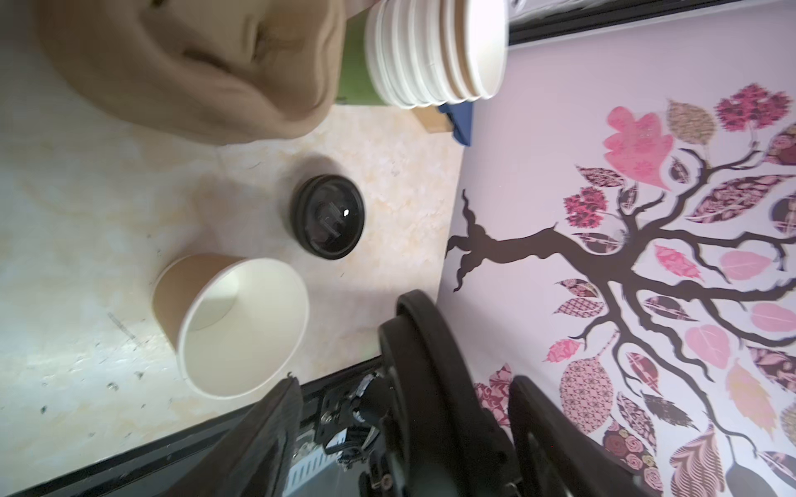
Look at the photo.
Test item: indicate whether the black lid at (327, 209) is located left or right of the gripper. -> Confirmed: left.
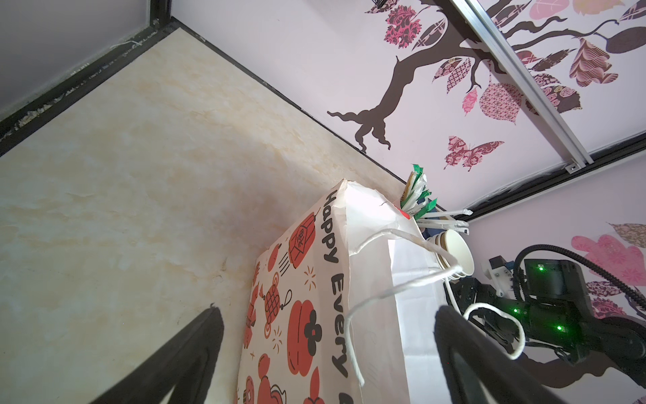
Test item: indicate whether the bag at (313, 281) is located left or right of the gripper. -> Confirmed: left.
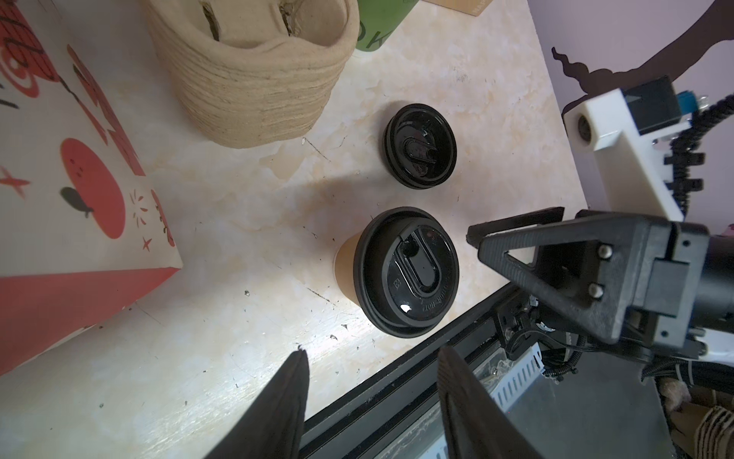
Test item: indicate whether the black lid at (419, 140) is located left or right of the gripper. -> Confirmed: right.
